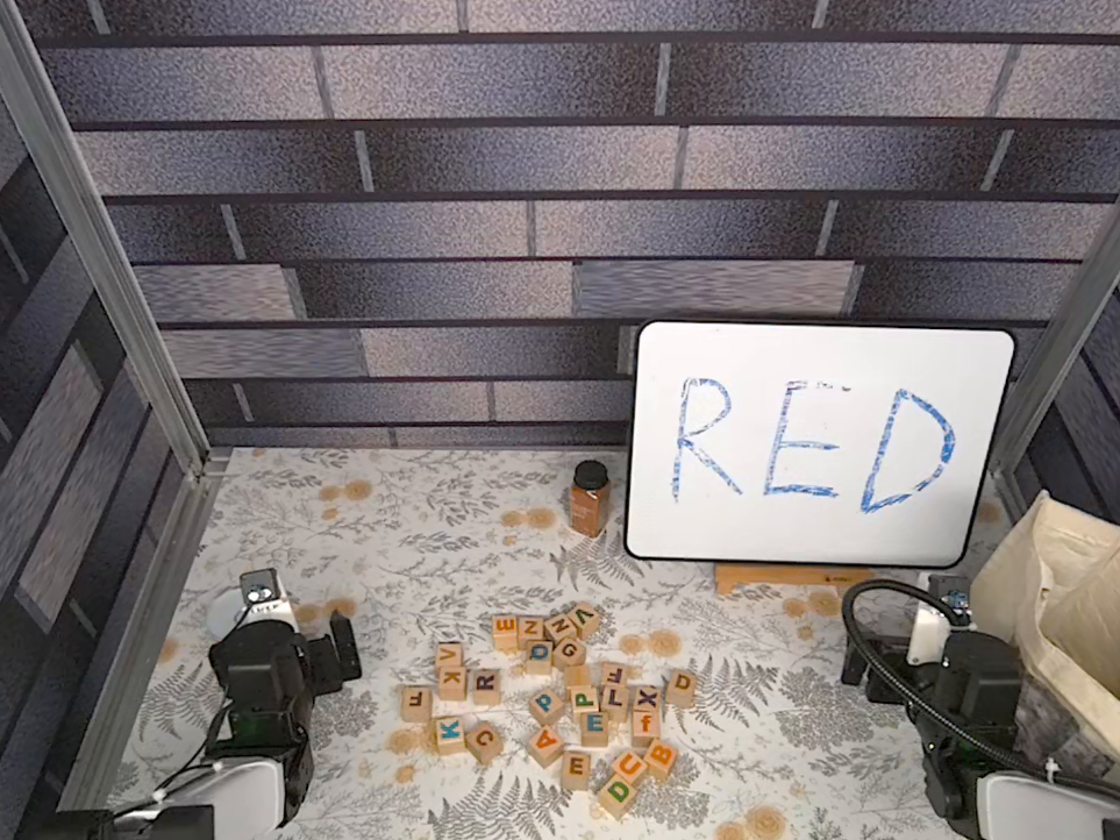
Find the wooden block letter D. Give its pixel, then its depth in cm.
(615, 796), 88.1 cm
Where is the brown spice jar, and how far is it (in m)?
(590, 493), 1.081 m
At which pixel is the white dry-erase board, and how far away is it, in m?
(749, 442), 0.980 m
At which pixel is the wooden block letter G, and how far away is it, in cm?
(484, 740), 91.9 cm
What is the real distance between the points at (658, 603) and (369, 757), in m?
0.396
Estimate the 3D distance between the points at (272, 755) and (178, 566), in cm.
54.0
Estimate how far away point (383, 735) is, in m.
0.952
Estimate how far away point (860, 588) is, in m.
0.750
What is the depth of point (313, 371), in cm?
116.8
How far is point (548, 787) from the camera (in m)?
0.917
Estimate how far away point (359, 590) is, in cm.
108.4
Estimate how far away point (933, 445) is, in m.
0.970
